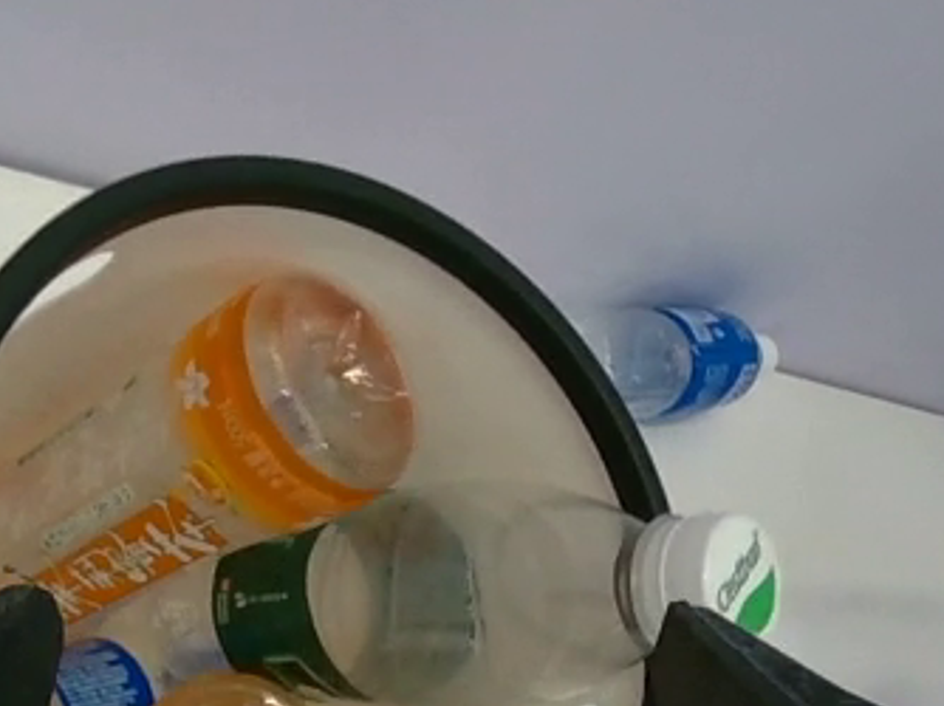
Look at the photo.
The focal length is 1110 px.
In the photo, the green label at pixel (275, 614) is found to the left of the gripper.
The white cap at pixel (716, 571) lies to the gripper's right.
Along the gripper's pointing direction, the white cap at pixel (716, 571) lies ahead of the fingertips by 76 mm.
